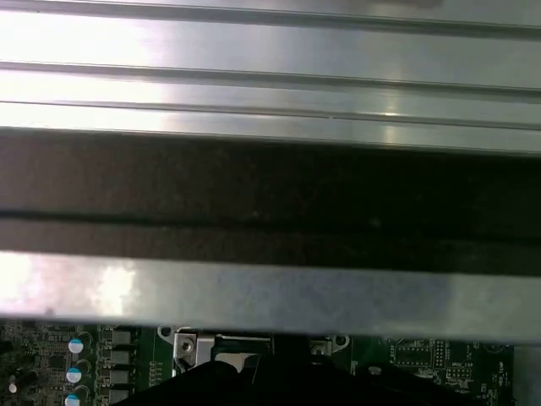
1. What's the camera's distance to point column 286, row 124?
21.2 centimeters or so.
2. Compared with point column 122, row 98, is point column 80, row 391 farther from the camera?
No.
3. Can you estimate how far point column 80, row 391 is from point column 414, row 19?
Straight line: 28.9 centimeters.
4. please estimate depth for point column 414, row 19
About 20.8 centimeters.
